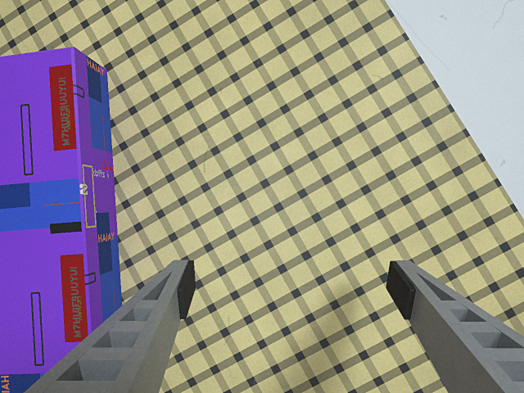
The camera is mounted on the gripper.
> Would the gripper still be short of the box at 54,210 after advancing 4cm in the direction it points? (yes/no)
No.
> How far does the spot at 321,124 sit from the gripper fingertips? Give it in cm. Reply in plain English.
approx 6.2cm
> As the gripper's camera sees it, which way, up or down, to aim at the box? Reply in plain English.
Looks like up.
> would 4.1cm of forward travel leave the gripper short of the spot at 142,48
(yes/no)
Yes.
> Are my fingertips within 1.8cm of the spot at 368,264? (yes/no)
No.
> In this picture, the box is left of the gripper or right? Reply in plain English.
Left, judging by the image.
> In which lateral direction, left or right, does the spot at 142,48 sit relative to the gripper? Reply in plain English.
Hmm, left.
